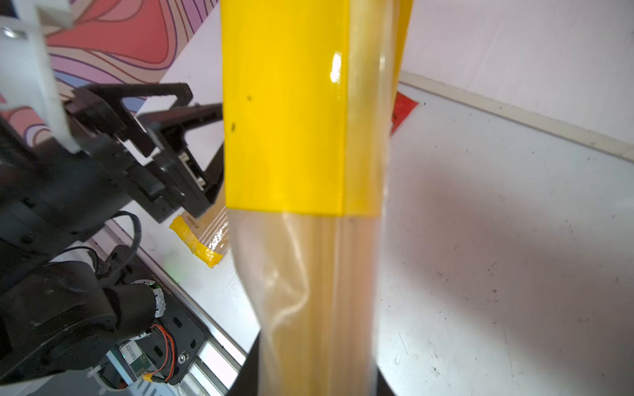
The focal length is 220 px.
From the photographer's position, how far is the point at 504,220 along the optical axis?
258 mm

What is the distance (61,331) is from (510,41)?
50.5cm

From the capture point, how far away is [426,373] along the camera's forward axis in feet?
0.78

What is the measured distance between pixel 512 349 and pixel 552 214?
14.6 cm

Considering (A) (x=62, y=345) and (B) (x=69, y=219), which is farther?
(A) (x=62, y=345)

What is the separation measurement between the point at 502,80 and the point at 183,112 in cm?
30.3

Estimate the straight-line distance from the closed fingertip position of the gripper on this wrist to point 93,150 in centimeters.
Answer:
13.9

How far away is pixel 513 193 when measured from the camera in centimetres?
26.2

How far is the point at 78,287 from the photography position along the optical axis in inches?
8.27

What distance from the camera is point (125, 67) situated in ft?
1.39

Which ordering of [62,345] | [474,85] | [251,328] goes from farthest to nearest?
[251,328]
[474,85]
[62,345]

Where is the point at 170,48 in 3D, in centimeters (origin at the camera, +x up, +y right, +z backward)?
(29.6, -28.3, -46.9)

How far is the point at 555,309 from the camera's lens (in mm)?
230

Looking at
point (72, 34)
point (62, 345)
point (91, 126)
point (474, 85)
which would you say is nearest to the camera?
point (91, 126)

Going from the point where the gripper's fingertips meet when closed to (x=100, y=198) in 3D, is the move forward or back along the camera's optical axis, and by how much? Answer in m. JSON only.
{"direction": "forward", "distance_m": 0.052}

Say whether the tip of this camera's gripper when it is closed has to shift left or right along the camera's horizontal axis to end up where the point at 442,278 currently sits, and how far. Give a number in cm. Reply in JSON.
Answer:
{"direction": "right", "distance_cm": 16.0}

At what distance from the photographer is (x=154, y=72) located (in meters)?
0.47

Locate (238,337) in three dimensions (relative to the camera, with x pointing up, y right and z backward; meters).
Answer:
(-0.170, -0.084, -0.285)

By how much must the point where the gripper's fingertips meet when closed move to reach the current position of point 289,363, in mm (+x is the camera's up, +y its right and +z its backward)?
(5, -3, 30)

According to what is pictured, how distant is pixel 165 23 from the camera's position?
44.2 centimetres

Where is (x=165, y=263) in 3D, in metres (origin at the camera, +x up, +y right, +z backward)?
(-0.092, -0.205, -0.329)

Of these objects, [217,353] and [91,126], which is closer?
[91,126]

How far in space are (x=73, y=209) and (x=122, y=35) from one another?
42.2 centimetres

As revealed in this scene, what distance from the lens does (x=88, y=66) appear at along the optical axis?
381 mm

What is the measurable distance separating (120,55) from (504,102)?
0.59 m

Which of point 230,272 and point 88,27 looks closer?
point 230,272

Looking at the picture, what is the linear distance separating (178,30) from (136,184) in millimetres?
482
